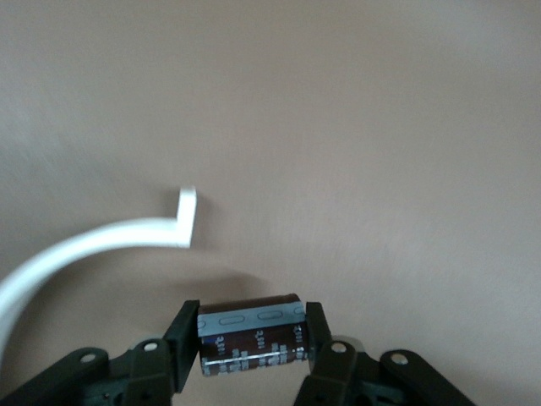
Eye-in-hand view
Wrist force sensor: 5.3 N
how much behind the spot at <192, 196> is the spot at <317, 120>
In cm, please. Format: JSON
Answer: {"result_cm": 4.3}
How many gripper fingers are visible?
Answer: Two black gripper fingers are visible.
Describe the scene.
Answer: A black two-fingered gripper holds a small dark cylinder with a pale stripe and printed text, which looks like a capacitor. Behind it is a plain beige-grey surface. A curved white piece with a bent end comes in from the left and casts a soft shadow.
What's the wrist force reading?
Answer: The wrist force sensor reads 5.3 N.
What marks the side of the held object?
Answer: A pale stripe with outlined oblong shapes, plus light printed text
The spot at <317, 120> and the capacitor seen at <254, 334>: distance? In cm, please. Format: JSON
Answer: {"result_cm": 12.3}
